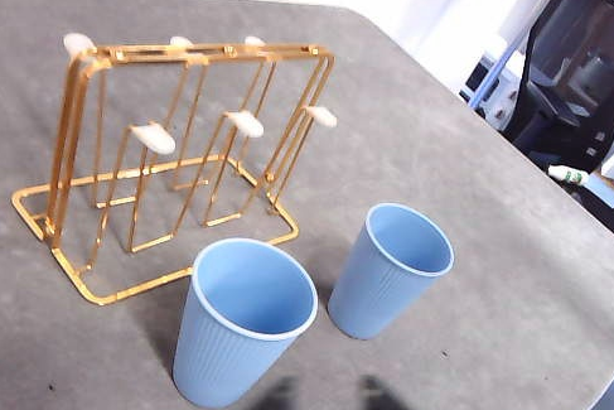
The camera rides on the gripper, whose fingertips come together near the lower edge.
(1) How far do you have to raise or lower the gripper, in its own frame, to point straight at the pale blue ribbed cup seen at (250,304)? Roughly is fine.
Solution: Down: 9cm.
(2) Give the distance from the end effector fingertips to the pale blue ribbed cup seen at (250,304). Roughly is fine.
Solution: 29cm.
